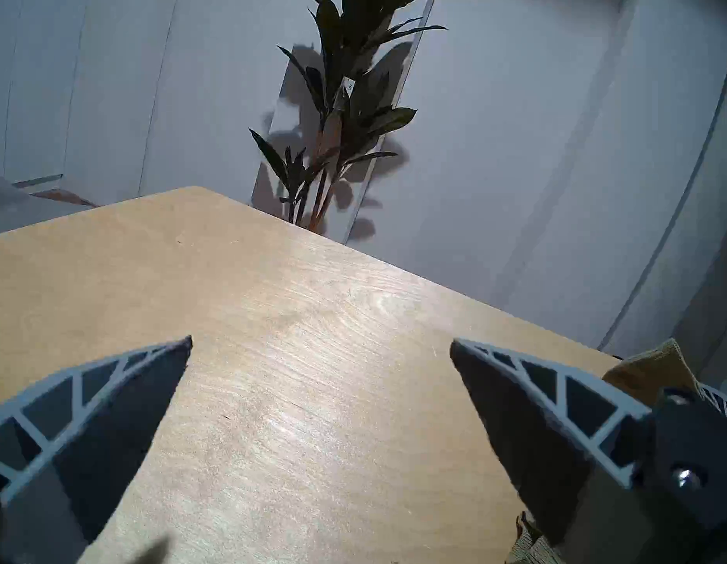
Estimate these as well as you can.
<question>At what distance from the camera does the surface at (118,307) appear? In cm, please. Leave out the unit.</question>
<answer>28.1</answer>
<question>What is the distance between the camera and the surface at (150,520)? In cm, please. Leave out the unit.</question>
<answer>16.6</answer>
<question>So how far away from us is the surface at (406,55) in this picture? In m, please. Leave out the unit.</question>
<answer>1.446</answer>
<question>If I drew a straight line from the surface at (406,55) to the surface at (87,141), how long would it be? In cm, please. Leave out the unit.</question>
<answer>176.4</answer>
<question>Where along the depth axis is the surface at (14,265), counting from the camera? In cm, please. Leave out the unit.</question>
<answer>26.5</answer>
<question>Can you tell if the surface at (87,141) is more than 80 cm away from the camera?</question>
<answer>yes</answer>
